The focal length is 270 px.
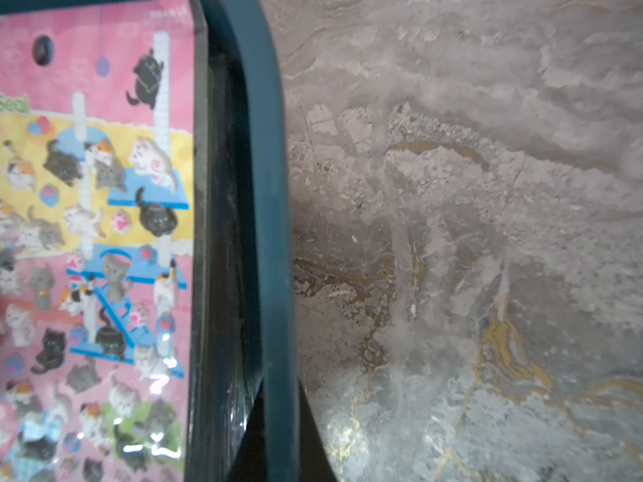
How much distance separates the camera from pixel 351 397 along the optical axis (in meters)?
0.130

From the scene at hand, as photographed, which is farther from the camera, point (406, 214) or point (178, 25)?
point (406, 214)

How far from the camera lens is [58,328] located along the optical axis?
0.074m

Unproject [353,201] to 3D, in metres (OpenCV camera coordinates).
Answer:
(0.014, -0.017, 0.130)

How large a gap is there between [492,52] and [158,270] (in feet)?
0.497

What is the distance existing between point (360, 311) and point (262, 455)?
77mm

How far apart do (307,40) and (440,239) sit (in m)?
0.109

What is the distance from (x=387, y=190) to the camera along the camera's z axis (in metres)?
0.128

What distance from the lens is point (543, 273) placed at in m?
0.121

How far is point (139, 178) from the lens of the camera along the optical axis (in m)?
0.066

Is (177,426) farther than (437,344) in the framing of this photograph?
No

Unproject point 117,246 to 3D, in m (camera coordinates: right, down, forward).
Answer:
(-0.058, 0.001, 0.069)

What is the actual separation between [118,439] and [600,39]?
21.7 centimetres

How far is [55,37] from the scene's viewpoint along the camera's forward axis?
6.5 cm

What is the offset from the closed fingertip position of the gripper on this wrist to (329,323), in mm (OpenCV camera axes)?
(16, -13, 36)

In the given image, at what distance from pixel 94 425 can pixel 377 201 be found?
0.429 feet

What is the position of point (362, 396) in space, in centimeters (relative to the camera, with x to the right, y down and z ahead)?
(1.8, 6.7, 12.9)

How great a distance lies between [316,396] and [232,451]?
0.179ft

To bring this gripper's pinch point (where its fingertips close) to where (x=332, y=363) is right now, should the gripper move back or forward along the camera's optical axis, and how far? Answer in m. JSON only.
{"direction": "forward", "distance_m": 0.036}

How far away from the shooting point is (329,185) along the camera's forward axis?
0.431ft

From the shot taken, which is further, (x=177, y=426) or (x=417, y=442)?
(x=417, y=442)

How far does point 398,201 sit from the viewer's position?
0.419 ft

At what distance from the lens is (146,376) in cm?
7.3

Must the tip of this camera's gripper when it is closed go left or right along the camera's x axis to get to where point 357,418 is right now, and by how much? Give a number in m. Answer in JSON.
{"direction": "right", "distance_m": 0.029}

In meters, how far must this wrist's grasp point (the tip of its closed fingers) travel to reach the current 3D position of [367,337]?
0.048
